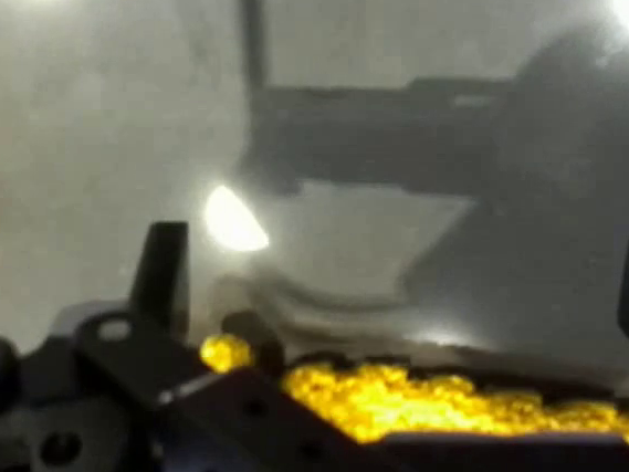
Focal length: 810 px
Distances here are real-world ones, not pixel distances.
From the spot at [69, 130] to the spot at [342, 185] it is 8.9 centimetres.
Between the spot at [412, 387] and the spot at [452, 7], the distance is 12.6 centimetres.
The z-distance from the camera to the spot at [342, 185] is 26.3 centimetres.
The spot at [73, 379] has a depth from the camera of 11.1 centimetres.
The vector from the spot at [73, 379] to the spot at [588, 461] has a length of 6.6 centimetres.
